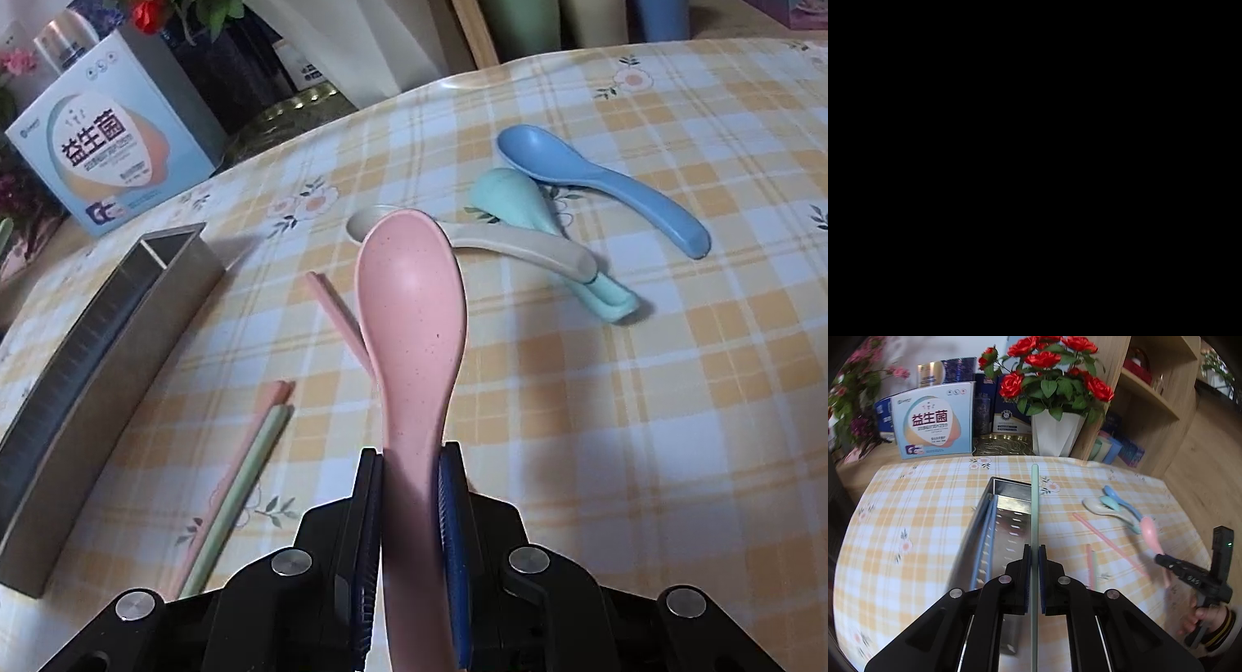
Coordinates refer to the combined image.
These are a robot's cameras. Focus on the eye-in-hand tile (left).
Can you estimate how far the table at <785, 416> is from the pink spoon at <413, 325>? Round it. Use a full sentence.
The segment joining the pink spoon at <413, 325> and the table at <785, 416> has a length of 14 centimeters.

the depth at the pink spoon at <413, 325>? Round it. Use a full sentence.
From where the picture was taken, the pink spoon at <413, 325> is about 14 centimeters away.

Range to the table at <785, 416>? Round it. Use a full sentence.
The table at <785, 416> lies at roughly 15 centimeters from the camera.

How much distance separates the camera from point <374, 296>? Round it. Use a full sentence.
The z-distance from the camera to point <374, 296> is 15 centimeters.

